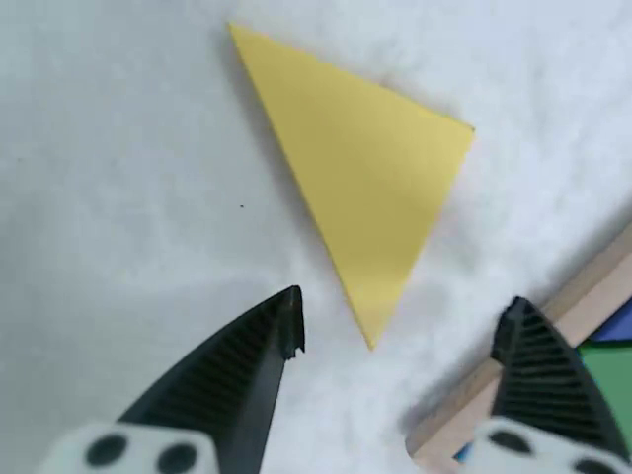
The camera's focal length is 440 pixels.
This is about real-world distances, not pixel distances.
[request] What's the spatial distance between the spot at <157, 274> and the spot at <166, 421>? Answer in a sentence.
[reply] That's roughly 2.6 inches.
[request] Compare the depth of the spot at <166, 421> and the spot at <405, 315>; which is closer to the camera? Answer in a sentence.
[reply] The spot at <166, 421> is nearer the lens.
[request] Please report the distance between the lens and the spot at <231, 285>. Tell me briefly.
[reply] About 5.5 inches from the camera.
[request] Tell me: the spot at <439, 102> or the spot at <552, 393>, which is nearer the camera? Tell me briefly.
[reply] Closer: the spot at <552, 393>
[request] Please give distance of the spot at <618, 304> from the spot at <439, 102>. Tell me briefly.
[reply] Roughly 3.1 inches in a straight line.
